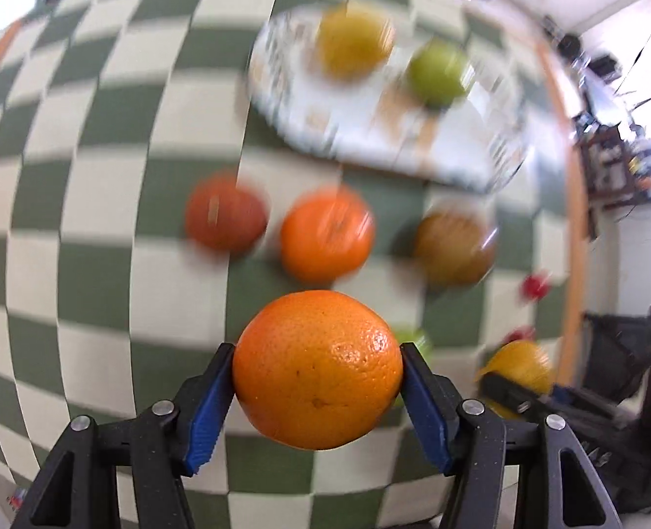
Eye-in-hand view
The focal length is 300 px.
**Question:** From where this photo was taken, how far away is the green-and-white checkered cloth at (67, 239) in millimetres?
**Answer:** 187 millimetres

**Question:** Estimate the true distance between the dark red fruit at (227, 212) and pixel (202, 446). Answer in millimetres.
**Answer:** 133 millimetres

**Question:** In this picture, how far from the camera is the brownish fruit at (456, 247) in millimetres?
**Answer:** 203 millimetres

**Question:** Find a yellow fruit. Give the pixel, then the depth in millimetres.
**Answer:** (355, 40), 189 millimetres

